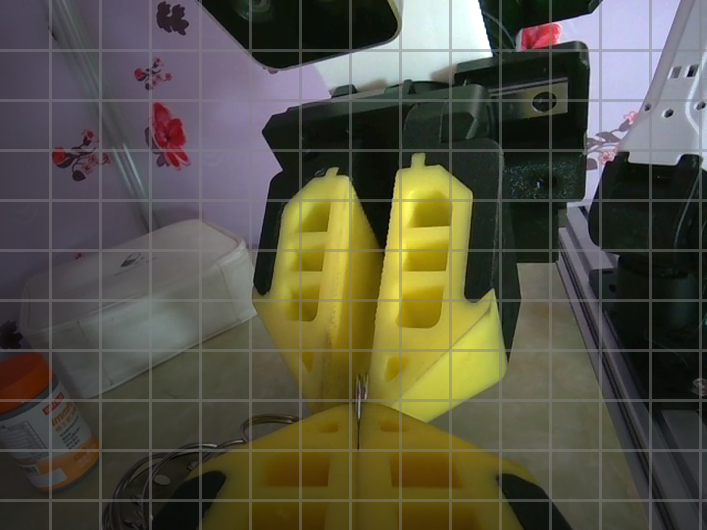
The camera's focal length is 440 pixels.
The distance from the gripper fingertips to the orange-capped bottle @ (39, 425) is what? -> Around 35.2cm.
